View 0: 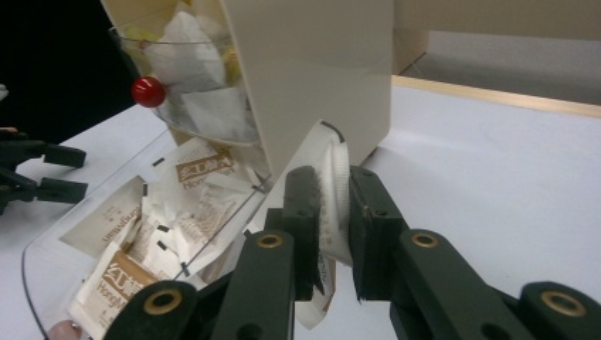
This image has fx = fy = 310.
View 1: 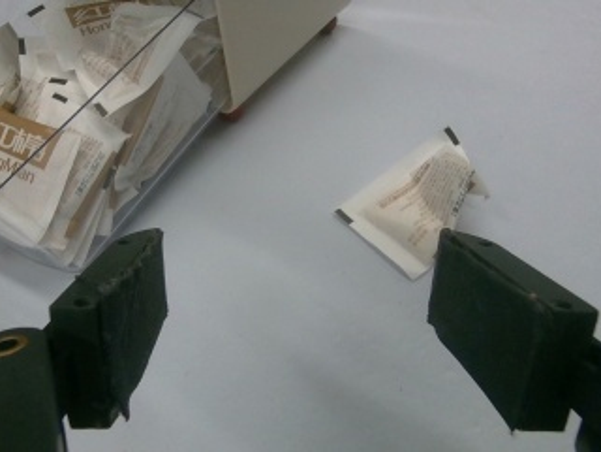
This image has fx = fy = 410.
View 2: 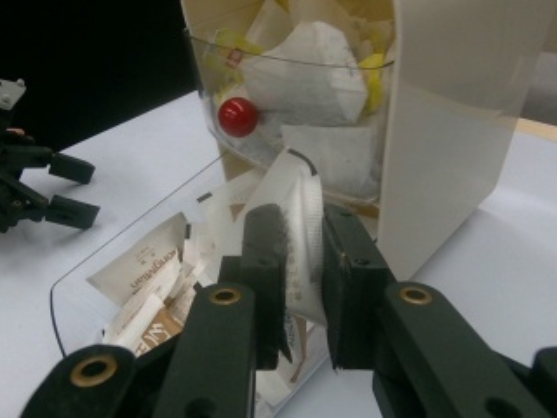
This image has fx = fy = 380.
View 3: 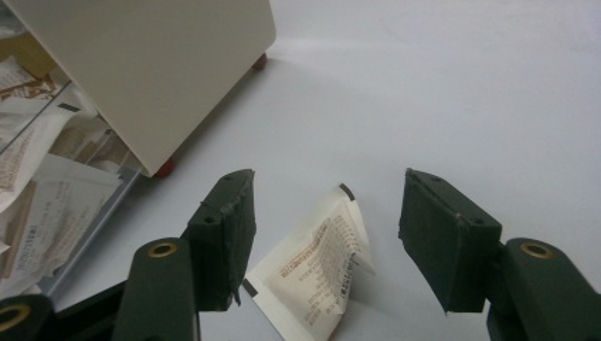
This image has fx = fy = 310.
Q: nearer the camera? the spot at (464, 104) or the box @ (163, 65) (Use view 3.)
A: The box @ (163, 65).
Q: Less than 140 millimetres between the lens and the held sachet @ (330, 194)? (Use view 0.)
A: Yes.
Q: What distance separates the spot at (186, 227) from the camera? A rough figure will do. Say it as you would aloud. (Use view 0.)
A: One hundred eighty-eight millimetres.
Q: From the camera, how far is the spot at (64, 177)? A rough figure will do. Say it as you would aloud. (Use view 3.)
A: One hundred thirty-seven millimetres.
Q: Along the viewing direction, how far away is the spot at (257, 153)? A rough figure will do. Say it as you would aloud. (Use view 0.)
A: Two hundred thirty millimetres.
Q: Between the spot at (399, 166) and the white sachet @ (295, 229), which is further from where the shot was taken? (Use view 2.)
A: The spot at (399, 166).
